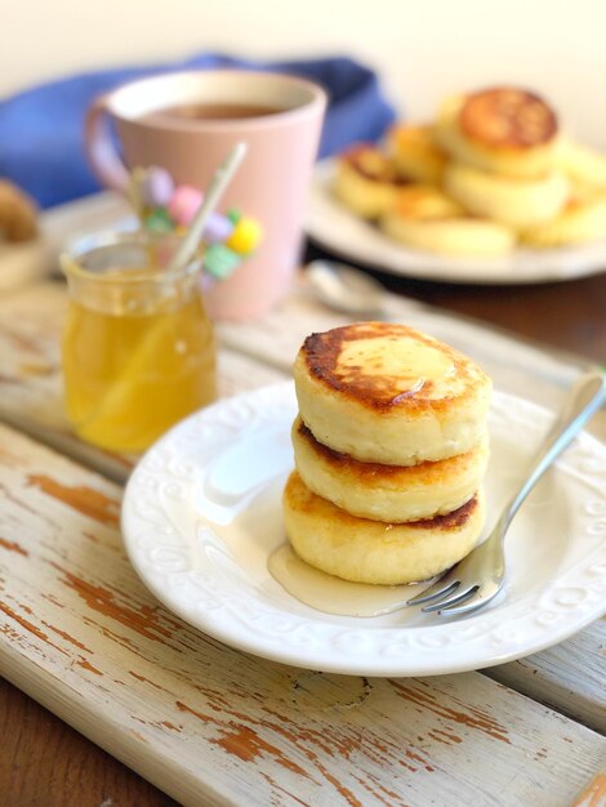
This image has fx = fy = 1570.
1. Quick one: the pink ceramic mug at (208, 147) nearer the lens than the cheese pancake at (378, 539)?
No
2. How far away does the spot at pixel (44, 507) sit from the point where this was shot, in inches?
23.1 in
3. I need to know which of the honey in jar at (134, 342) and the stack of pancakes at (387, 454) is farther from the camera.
The honey in jar
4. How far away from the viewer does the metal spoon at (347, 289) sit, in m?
0.767 m
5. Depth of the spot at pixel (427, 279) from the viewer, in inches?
31.8 in
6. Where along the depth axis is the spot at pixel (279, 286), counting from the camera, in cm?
75.9 cm
